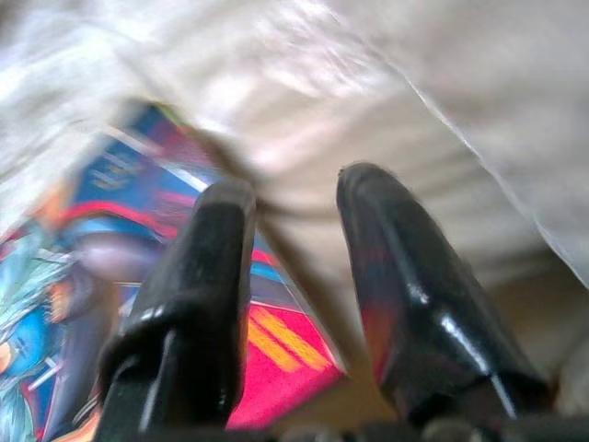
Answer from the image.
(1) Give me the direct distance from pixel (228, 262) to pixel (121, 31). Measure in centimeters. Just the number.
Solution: 23.2
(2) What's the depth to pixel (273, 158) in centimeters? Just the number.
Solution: 17.4
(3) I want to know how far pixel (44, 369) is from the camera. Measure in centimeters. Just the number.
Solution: 18.1
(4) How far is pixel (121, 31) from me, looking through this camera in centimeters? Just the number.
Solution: 23.2
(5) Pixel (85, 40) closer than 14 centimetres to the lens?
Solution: no
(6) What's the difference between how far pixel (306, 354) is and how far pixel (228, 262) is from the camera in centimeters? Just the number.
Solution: 8.3
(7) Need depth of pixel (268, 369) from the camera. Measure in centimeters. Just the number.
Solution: 14.6
